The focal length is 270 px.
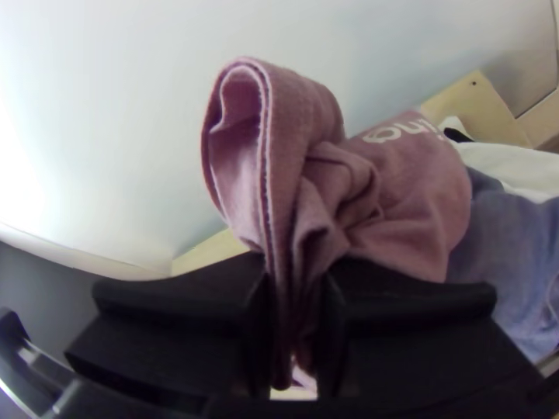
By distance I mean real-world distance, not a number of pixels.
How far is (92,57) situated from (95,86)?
60 mm

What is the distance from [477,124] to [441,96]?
0.08 m

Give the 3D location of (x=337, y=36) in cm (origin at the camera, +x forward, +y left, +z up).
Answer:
(31.7, -8.0, 24.5)

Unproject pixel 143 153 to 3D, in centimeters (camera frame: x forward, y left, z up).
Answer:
(51.2, 29.5, 11.3)

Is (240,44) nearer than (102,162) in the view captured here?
Yes

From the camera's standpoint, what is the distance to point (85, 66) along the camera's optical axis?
29.6 centimetres

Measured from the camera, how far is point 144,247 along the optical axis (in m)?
1.03

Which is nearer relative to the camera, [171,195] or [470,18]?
[470,18]

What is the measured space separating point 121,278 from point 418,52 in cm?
202.1

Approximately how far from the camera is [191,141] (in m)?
0.49

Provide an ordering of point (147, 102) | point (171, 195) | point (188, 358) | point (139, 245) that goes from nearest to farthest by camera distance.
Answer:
point (188, 358)
point (147, 102)
point (171, 195)
point (139, 245)

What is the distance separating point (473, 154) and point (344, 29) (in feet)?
0.81

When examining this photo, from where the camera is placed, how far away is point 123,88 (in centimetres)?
35.5

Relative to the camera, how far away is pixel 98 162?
0.52m

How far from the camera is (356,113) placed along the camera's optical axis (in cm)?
46.2

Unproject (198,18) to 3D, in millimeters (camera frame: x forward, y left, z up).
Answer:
(273, 113, 247)

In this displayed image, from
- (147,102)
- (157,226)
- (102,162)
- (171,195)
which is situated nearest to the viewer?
(147,102)

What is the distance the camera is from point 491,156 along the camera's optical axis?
19.6 cm

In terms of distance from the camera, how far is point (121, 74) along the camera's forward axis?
32.9 cm

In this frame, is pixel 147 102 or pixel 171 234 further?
pixel 171 234

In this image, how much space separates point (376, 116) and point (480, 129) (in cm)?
22.4

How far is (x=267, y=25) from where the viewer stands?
11.68 inches
